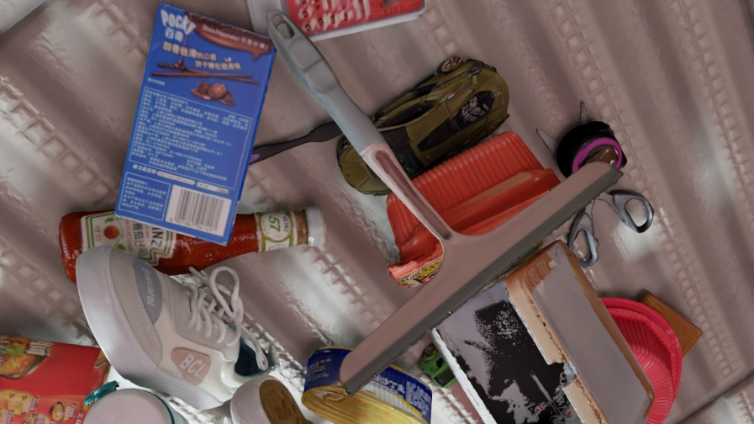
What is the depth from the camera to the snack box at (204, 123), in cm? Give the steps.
Opposite edges: (216, 19), (164, 229)
Actual span across the line of sight ~ 16.0 cm
Span in the image = sqrt((216 - 164)**2 + (229 - 19)**2) = 216 px
Focal length ~ 770 px
Depth = focal length * actual span / span in the image = 770 * 16.0 / 216 = 57.0 cm
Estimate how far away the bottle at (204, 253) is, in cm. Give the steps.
Opposite edges: (59, 246), (325, 233)
Actual span across the line of sight ~ 21.9 cm
Span in the image = sqrt((325 - 59)**2 + (246 - 233)**2) = 266 px
Depth = focal length * actual span / span in the image = 770 * 21.9 / 266 = 63.4 cm
